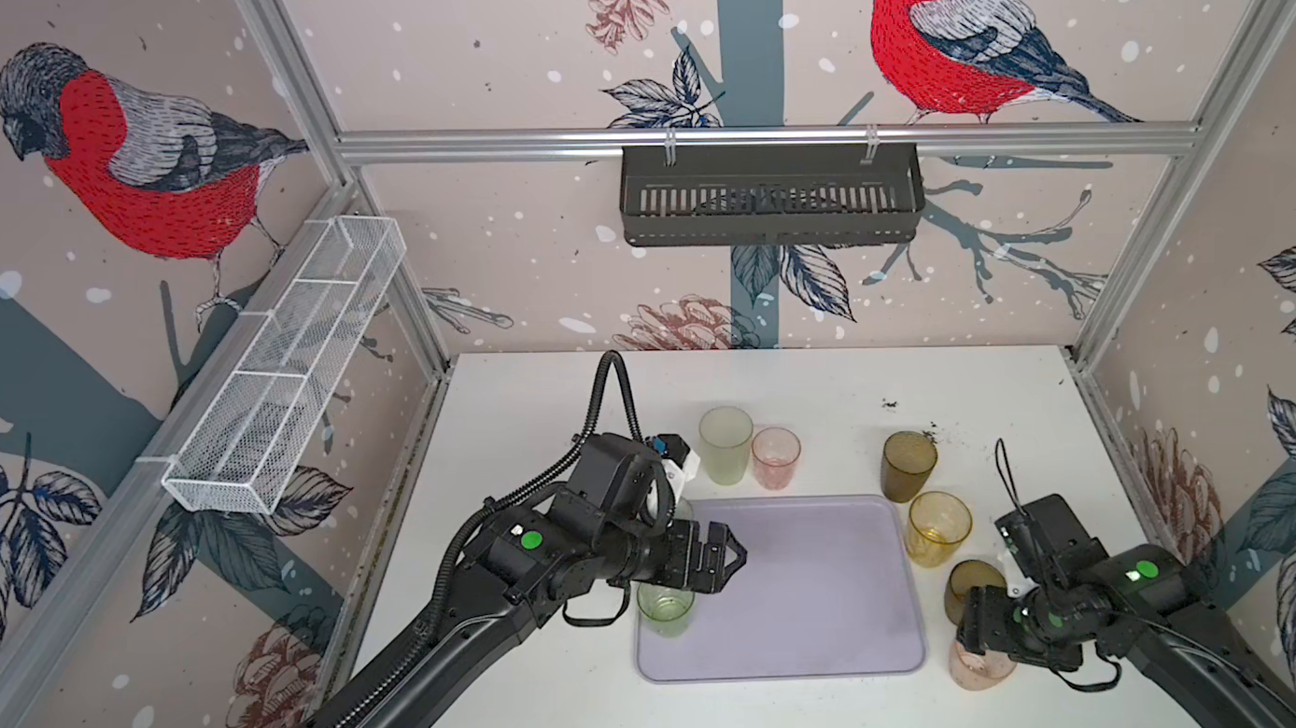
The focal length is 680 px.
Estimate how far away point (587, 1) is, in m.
0.837
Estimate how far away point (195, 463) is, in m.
0.672
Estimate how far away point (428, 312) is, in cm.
119.5
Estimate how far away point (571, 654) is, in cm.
87.9
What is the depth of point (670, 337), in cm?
124.2
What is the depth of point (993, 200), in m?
1.043
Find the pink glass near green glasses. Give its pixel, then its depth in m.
(775, 451), 1.056 m
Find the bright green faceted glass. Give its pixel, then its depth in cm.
(669, 609), 91.4 cm
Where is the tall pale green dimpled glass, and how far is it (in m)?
(725, 432), 0.986 m
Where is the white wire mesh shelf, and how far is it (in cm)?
(231, 461), 70.3 cm
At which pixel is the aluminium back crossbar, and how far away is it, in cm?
(358, 143), 96.4 cm
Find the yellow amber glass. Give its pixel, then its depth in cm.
(938, 522), 98.1 cm
